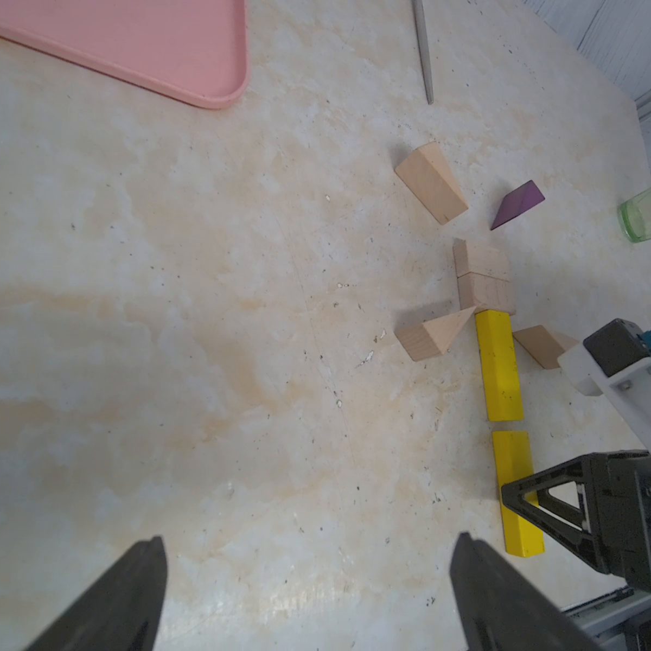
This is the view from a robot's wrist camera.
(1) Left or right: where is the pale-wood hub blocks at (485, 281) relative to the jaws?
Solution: right
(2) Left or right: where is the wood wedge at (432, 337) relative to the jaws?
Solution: right
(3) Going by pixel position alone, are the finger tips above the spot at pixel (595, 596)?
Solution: yes
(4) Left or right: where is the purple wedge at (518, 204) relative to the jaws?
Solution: right
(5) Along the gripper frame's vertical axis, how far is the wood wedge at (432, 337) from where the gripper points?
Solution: down by 2.7 cm
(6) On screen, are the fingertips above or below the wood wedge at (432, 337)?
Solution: below
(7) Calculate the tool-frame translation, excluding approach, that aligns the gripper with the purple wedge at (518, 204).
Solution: right by 21.8 cm and up by 3.5 cm
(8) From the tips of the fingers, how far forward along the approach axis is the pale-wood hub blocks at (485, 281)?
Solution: about 24.1 cm
